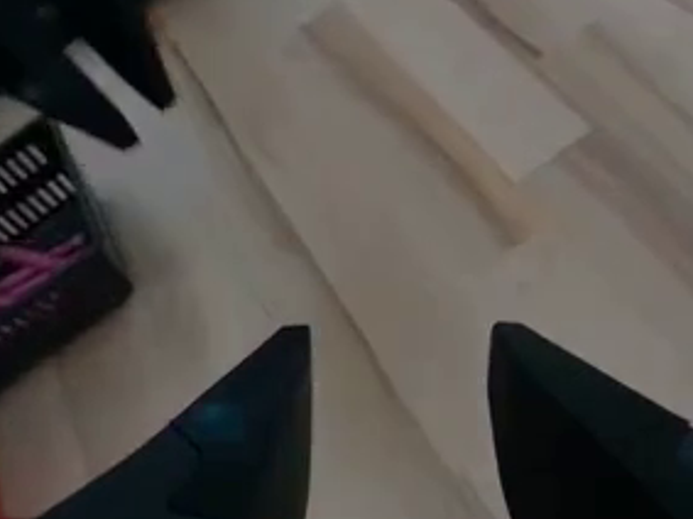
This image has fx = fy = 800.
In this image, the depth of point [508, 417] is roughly 10 cm.
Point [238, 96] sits 45 cm from the camera.
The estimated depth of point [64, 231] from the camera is 44 cm.
